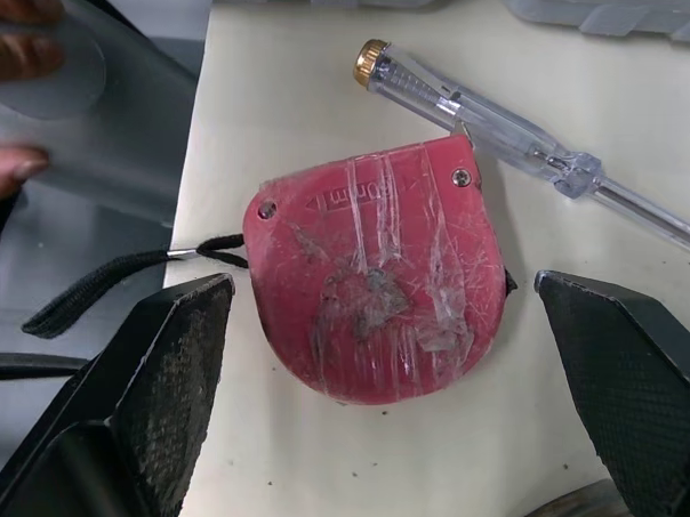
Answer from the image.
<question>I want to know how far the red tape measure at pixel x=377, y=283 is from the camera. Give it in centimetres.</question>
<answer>Looks like 9.9 centimetres.</answer>
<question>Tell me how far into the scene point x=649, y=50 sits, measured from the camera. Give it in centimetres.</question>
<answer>12.2 centimetres or so.</answer>
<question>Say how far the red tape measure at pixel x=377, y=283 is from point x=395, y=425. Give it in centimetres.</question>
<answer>Just about 3.7 centimetres.</answer>
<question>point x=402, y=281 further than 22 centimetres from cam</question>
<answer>No.</answer>
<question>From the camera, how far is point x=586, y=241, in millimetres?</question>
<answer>115 millimetres, roughly.</answer>
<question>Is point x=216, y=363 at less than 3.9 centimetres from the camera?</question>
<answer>No.</answer>
